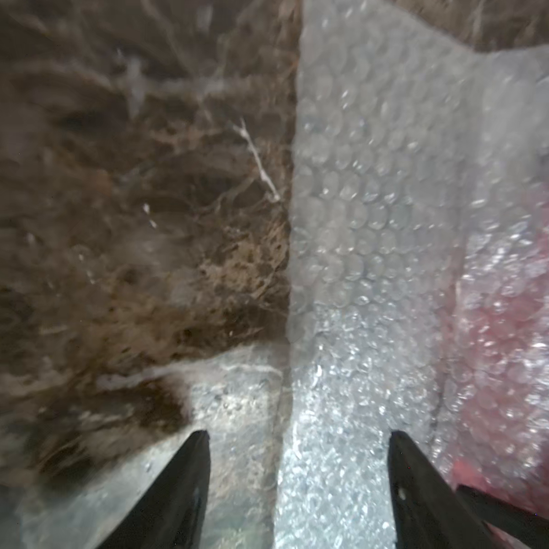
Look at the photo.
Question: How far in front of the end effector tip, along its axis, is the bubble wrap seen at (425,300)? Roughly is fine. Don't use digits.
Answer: three inches

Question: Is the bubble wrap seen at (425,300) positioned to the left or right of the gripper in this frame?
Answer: right

